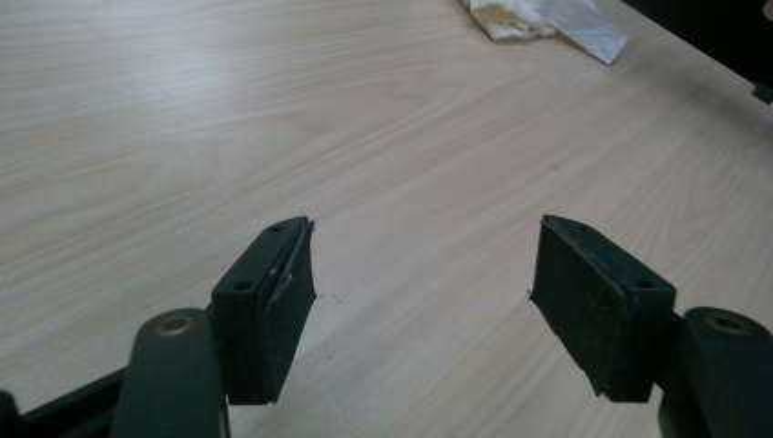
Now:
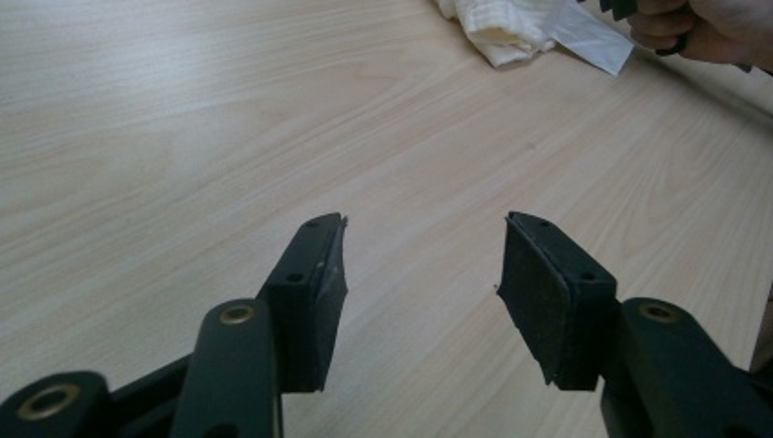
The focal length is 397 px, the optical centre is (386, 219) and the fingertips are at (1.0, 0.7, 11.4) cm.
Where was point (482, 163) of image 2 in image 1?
[509, 181]
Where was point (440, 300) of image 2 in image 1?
[469, 311]
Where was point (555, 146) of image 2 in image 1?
[579, 168]
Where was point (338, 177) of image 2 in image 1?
[372, 190]
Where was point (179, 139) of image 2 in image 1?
[226, 147]
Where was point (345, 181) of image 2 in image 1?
[379, 194]
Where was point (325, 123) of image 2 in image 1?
[361, 137]
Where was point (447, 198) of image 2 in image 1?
[476, 213]
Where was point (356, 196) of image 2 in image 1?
[389, 209]
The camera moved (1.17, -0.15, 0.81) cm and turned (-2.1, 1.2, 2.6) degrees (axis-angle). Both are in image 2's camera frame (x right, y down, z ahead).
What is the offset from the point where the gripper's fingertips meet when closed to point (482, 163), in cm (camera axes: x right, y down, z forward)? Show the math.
In image 1: (509, 181)
Lens distortion: small
Corrected for the turn = (509, 181) rotated by (2.1, -1.2, -2.6) degrees = (498, 161)
Parallax in x = 498 - 482 = 16 px
Pixels from centre = 498 - 386 = 112 px
Depth = (focal length · move right - pixels from centre · move ahead) / parallax = (397 · 1.17 - 112 · 0.81) / 16 = (464.49 - 90.72) / 16 = 373.77 / 16 = 23.4 cm
Right of the camera = (x - centre x) · depth / focal length = (482 - 386) · 23.4 / 397 = 5.7 cm
Down from the camera = (y - centre y) · depth / focal length = (163 - 219) · 23.4 / 397 = -3.3 cm
Offset = (right, down, depth) - fingertips = (5.7, -3.3, 23.4) - (1.0, 0.7, 11.4) = (4.7, -4.0, 12.0) cm
Between the fingers? no
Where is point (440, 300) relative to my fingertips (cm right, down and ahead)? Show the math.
In image 1: (469, 311)
Lens distortion: small
Corrected for the turn = (469, 311) rotated by (2.1, -1.2, -2.6) degrees = (463, 292)
Parallax in x = 463 - 440 = 23 px
Pixels from centre = 463 - 386 = 77 px
Depth = (focal length · move right - pixels from centre · move ahead) / parallax = (397 · 1.17 - 77 · 0.81) / 23 = (464.49 - 62.37) / 23 = 402.12 / 23 = 17.5 cm
Right of the camera = (x - centre x) · depth / focal length = (440 - 386) · 17.5 / 397 = 2.4 cm
Down from the camera = (y - centre y) · depth / focal length = (300 - 219) · 17.5 / 397 = 3.6 cm
Offset = (right, down, depth) - fingertips = (2.4, 3.6, 17.5) - (1.0, 0.7, 11.4) = (1.4, 2.9, 6.1) cm
Between the fingers? no
